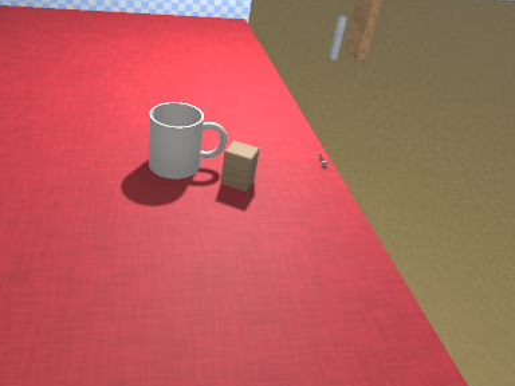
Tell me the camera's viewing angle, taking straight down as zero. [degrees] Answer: 54
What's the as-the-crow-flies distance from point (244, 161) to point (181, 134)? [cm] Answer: 9.3
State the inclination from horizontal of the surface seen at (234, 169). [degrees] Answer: 90
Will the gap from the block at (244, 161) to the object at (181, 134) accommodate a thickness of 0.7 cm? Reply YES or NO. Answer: YES
